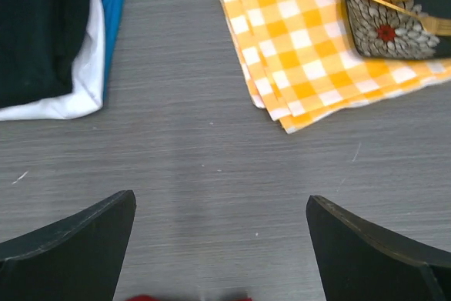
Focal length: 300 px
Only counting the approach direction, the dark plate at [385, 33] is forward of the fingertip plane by 31.6 cm.
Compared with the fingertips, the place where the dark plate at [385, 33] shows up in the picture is higher.
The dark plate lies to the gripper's right.
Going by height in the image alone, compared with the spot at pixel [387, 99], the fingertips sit lower.
